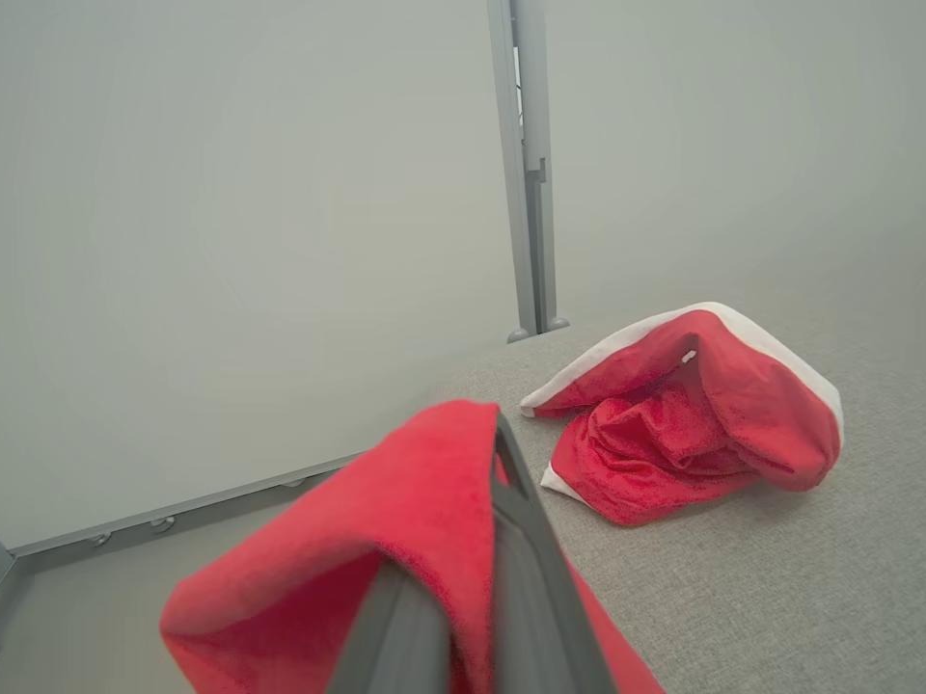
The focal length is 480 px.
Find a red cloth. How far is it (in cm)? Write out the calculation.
Position in the image: (700, 422)
Opposite edges: (561, 435), (828, 381)
Apparent size = √((828 - 561)² + (435 - 381)²) = 272 px
Real size ≈ 15.1 cm
Distance from the camera = focal length · real size / apparent size = 480 · 15.1 / 272 = 26.6 cm
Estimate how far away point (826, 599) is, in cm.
21.2
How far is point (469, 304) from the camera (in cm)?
76.0
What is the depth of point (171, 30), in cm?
50.8
